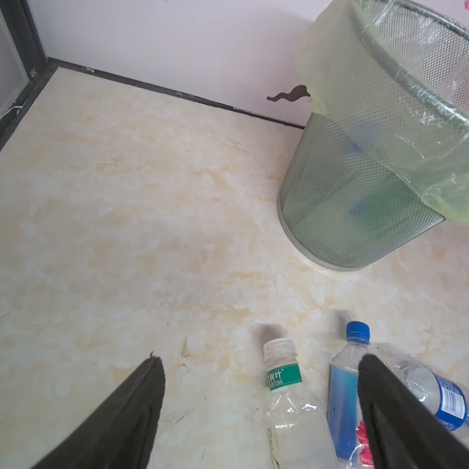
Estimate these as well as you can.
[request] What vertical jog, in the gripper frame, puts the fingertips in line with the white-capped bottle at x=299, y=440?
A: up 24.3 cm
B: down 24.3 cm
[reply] B: down 24.3 cm
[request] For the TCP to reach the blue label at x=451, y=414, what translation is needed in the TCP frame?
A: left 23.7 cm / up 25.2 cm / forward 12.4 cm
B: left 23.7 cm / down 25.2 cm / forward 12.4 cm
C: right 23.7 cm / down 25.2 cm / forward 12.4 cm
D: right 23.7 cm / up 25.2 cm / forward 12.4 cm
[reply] C: right 23.7 cm / down 25.2 cm / forward 12.4 cm
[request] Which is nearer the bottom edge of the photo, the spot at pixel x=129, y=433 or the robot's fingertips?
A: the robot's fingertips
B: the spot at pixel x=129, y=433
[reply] B: the spot at pixel x=129, y=433
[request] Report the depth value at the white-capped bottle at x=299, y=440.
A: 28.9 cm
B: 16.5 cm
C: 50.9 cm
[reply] A: 28.9 cm
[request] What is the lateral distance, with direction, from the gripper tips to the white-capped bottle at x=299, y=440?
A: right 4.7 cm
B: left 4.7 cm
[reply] A: right 4.7 cm
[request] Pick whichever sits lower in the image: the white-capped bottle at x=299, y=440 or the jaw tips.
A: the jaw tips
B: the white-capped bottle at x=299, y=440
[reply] B: the white-capped bottle at x=299, y=440
